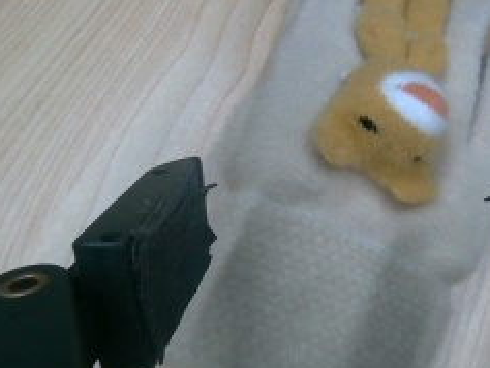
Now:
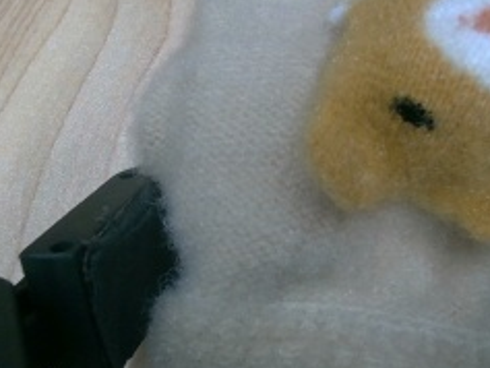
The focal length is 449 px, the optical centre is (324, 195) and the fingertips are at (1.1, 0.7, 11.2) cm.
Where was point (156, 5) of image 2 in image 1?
[241, 51]
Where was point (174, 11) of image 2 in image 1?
[252, 55]
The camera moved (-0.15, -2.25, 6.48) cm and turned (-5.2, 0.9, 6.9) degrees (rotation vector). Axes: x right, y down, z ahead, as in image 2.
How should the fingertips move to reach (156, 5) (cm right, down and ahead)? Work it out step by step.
Match in image 1: (241, 51)
Lens distortion: small
Without the rotation = (241, 51) rotated by (5.2, -0.9, -6.9) degrees = (211, 16)
Disparity in x = 211 − 156 = 55 px
Pixels from centre = 211 − 324 = -113 px
Depth = (focal length × move right − pixels from centre × move ahead) ÷ disparity = (449 × (-0.15) − (-113) × 6.48) ÷ 55 = (-67.35 − (-732.24)) ÷ 55 = 664.89 ÷ 55 = 12.1 cm
Right of the camera = (x − centre x) × depth ÷ focal length = (156 − 324) × 12.1 ÷ 449 = -4.5 cm
Down from the camera = (y − centre y) × depth ÷ focal length = (5 − 195) × 12.1 ÷ 449 = -5.1 cm
From the fingertips = (right, down, depth) − fingertips = (-4.5, -5.1, 12.1) − (1.1, 0.7, 11.2) = (-5.6, -5.8, 0.9) cm
Would closing now pinch that exact spot? no
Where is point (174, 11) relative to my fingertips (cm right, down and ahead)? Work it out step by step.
Match in image 1: (252, 55)
Lens distortion: small
Without the rotation = (252, 55) rotated by (5.2, -0.9, -6.9) degrees = (223, 19)
Disparity in x = 223 − 174 = 49 px
Pixels from centre = 223 − 324 = -101 px
Depth = (focal length × move right − pixels from centre × move ahead) ÷ disparity = (449 × (-0.15) − (-101) × 6.48) ÷ 49 = (-67.35 − (-654.48)) ÷ 49 = 587.13 ÷ 49 = 12.0 cm
Right of the camera = (x − centre x) × depth ÷ focal length = (174 − 324) × 12.0 ÷ 449 = -4.0 cm
Down from the camera = (y − centre y) × depth ÷ focal length = (11 − 195) × 12.0 ÷ 449 = -4.9 cm
From the fingertips = (right, down, depth) − fingertips = (-4.0, -4.9, 12.0) − (1.1, 0.7, 11.2) = (-5.1, -5.6, 0.8) cm
Would closing now pinch that exact spot? no
